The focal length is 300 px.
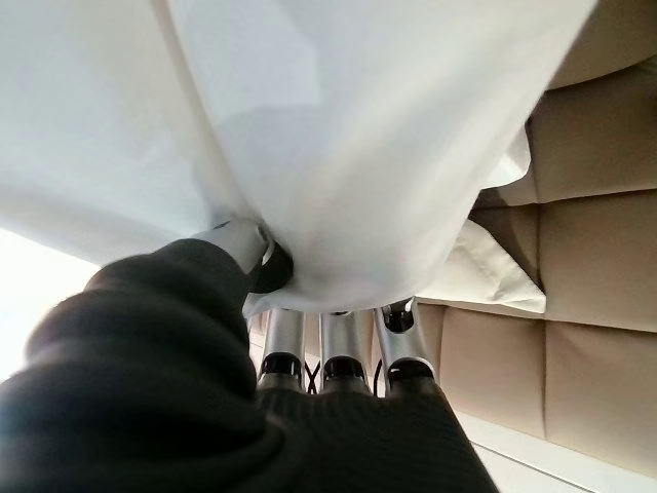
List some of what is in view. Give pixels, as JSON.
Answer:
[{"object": "padded headboard", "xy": [596, 266]}, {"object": "cloth", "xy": [340, 155]}]

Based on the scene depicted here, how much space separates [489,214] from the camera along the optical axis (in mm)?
521
